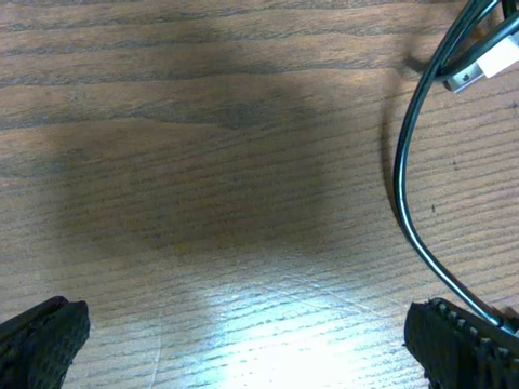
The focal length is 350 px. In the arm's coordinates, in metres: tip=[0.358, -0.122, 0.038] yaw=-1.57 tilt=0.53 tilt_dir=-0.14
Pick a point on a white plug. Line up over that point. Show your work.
White plug: at (491, 66)
Going straight down, the gripper lands at: (236, 284)
Gap right in the image ≈ 0.099 m
Gap up in the image ≈ 0.089 m
Image right, in the arm's axes = (cos(yaw), sin(yaw)) = (cos(-1.57), sin(-1.57)) = (0.001, -1.000)
Image up, in the arm's axes = (-sin(yaw), cos(yaw)) = (1.000, 0.001)
Move = gap right × image right + gap up × image up = 0.099 × (0.001, -1.000) + 0.089 × (1.000, 0.001) = (0.089, -0.099) m
Goal = tip + move = (0.358, -0.122) + (0.089, -0.099) = (0.447, -0.221) m
Length of the move = √(0.089² + (-0.099)²) = 0.133 m
Lined up before moving (within 0.02 m)? 0.133 ≥ 0.02, so no
